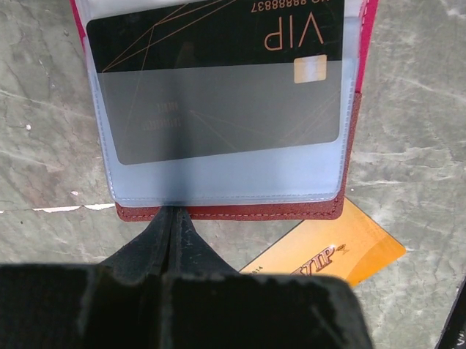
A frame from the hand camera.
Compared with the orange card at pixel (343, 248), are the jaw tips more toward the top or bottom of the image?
top
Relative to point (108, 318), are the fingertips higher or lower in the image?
higher
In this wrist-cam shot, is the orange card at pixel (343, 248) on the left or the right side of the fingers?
right
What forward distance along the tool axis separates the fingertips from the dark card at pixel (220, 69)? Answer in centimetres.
1.8 cm
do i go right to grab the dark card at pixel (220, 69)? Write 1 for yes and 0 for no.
1
